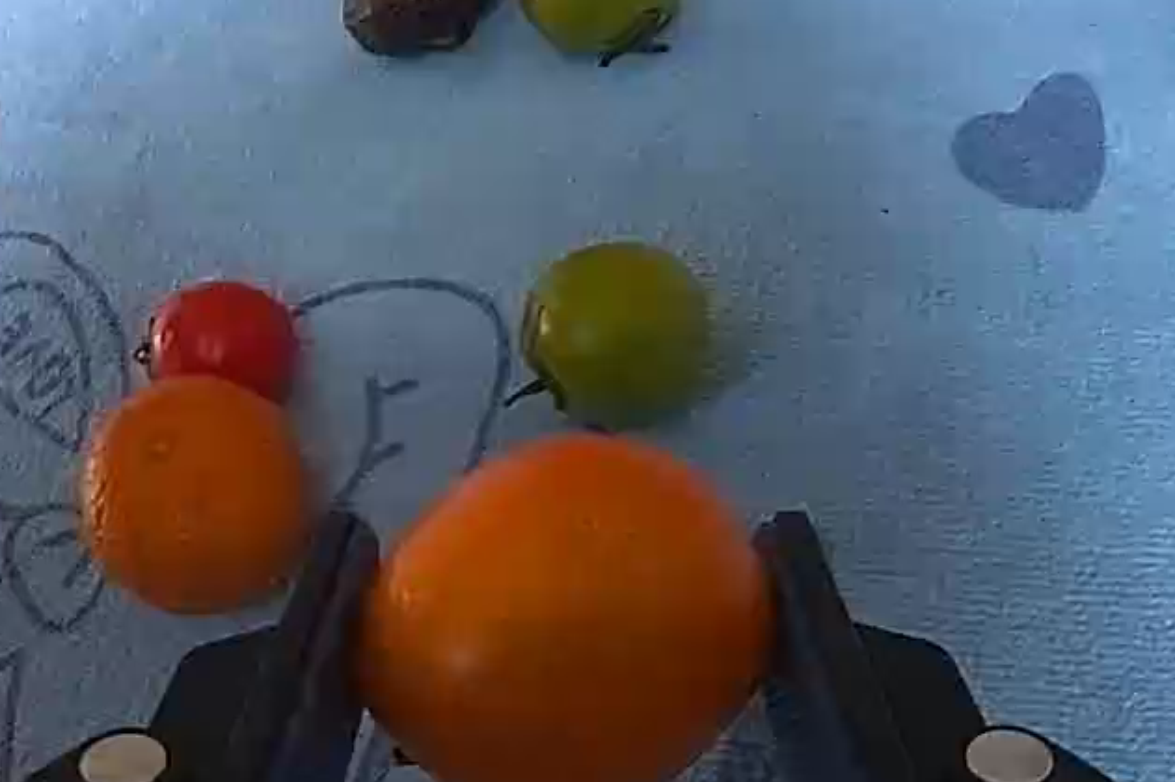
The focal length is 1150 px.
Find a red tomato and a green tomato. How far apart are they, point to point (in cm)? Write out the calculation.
Red tomato: at (220, 334), depth ≈ 19.8 cm
Green tomato: at (615, 334), depth ≈ 17.7 cm
Gap in the image plane ≈ 6.9 cm
Depth gap = 19.8 - 17.7 = 2.1 cm
Straight-line distance = √(gap in the image plane² + depth gap²) = √(6.9² + 2.1²) = 7.2 cm
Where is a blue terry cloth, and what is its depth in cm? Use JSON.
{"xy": [1034, 565], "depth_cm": 15.7}
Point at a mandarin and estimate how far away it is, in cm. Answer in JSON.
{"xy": [196, 496], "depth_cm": 16.7}
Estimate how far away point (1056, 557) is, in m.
0.16
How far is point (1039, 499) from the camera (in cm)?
16.3
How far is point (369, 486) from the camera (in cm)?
19.4
